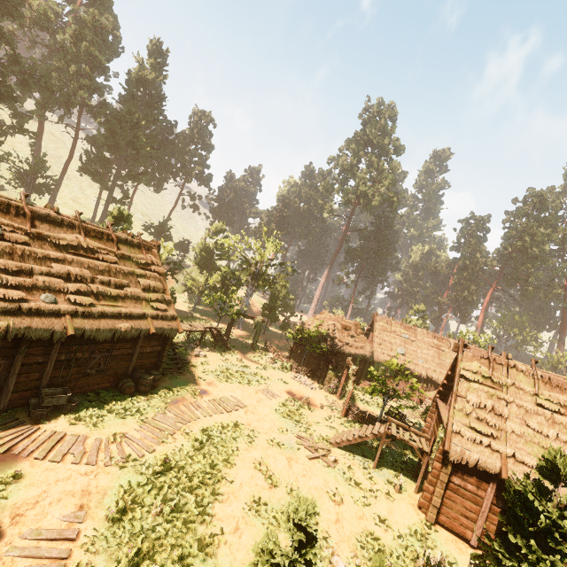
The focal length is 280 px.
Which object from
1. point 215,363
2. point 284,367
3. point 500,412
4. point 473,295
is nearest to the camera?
point 500,412

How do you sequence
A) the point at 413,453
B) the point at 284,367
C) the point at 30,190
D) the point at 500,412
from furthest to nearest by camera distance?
the point at 30,190, the point at 284,367, the point at 413,453, the point at 500,412

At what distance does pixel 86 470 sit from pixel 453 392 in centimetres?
1599

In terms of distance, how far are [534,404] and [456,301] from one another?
5891 cm

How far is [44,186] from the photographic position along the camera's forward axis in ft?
124

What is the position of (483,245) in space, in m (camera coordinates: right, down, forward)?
(45.72, -8.62, 64.88)

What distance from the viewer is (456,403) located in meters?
13.8

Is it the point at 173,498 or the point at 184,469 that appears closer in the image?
the point at 173,498

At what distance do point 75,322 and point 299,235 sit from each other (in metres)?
62.7

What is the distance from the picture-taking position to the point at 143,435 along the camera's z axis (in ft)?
39.6

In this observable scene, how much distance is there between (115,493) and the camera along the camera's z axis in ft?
30.5

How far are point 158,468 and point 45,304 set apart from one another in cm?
780

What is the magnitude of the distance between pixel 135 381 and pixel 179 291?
34.1 m

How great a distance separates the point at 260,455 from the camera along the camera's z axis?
13398 millimetres

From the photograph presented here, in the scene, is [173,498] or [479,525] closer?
[173,498]

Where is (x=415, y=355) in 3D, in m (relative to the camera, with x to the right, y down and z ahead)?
(15.11, 8.24, 32.34)

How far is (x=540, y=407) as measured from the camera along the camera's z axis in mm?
13477

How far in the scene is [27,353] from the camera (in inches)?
437

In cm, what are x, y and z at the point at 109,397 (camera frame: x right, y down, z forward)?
(-855, 559, 1392)

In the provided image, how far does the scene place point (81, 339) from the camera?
12.8 m

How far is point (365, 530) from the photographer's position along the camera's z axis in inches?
456

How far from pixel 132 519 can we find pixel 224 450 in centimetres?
453

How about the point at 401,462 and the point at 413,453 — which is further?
the point at 413,453
